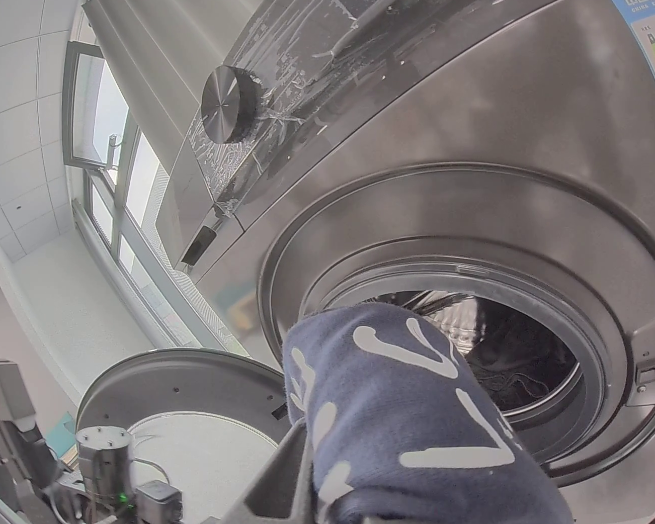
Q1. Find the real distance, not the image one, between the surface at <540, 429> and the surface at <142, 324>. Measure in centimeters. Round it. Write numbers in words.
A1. Four hundred three centimetres

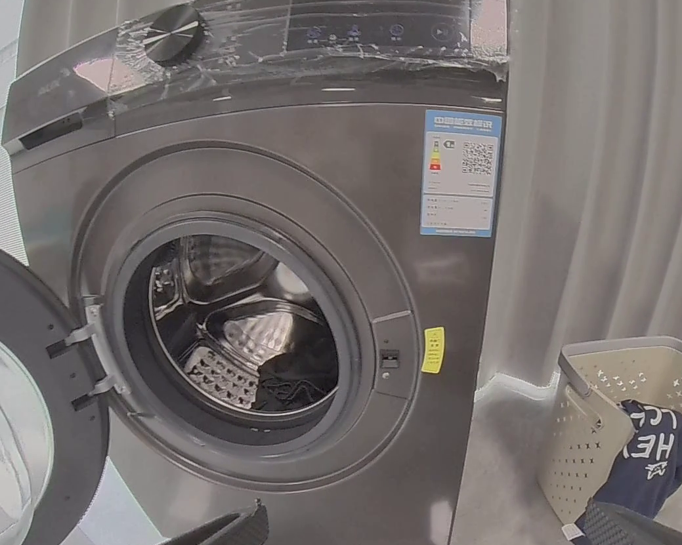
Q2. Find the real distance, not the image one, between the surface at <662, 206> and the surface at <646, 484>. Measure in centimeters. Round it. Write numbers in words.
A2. Eighty-four centimetres

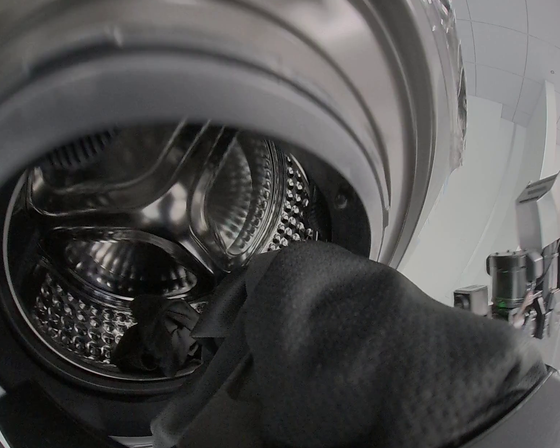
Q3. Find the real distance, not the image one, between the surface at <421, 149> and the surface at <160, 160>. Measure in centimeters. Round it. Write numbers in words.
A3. Thirty-three centimetres

